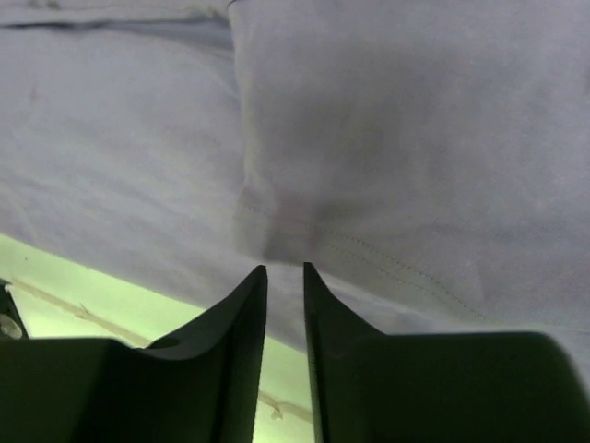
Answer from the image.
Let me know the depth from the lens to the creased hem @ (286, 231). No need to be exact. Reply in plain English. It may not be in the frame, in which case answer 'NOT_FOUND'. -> 0.16 metres, roughly.
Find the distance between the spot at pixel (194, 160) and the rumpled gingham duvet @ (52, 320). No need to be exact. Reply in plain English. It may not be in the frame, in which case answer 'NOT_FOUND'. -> NOT_FOUND
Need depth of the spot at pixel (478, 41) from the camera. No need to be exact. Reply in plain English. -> It's 0.11 metres away.
